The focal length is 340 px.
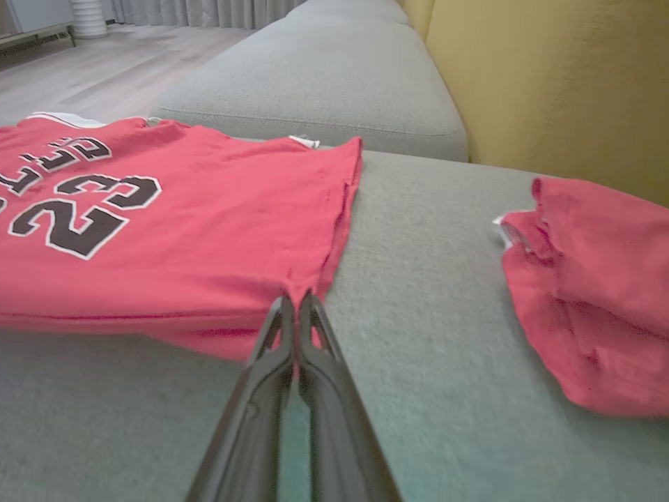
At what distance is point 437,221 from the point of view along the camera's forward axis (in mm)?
270

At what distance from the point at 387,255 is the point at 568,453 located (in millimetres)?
133

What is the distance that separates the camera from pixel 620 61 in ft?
1.365

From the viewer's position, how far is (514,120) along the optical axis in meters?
0.524

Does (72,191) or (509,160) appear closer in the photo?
(72,191)

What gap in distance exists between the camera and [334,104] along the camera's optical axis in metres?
0.565

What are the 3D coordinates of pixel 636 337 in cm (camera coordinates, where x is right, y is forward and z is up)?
(13.7, 16.5, -4.0)

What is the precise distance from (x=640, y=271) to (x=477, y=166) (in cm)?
22.6

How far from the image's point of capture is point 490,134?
0.586m

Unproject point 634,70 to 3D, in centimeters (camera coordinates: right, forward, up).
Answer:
(33.0, 41.8, 19.9)

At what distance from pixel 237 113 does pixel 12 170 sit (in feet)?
1.185

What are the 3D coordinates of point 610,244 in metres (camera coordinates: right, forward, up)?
(0.148, 0.199, 0.003)

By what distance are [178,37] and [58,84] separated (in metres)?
1.372

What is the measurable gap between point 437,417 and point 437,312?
6.1 centimetres

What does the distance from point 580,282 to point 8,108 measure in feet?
6.933

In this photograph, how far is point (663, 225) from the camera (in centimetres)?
21.5

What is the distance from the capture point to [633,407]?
0.148 meters

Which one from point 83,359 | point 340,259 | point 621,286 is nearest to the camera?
point 83,359

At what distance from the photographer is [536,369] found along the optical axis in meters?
0.178

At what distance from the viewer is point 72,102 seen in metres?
1.494

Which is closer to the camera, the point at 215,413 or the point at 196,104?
the point at 215,413

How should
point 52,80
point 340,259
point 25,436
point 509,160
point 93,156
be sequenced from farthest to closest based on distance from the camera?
point 52,80 → point 509,160 → point 93,156 → point 340,259 → point 25,436

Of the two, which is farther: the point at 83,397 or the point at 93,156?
the point at 93,156
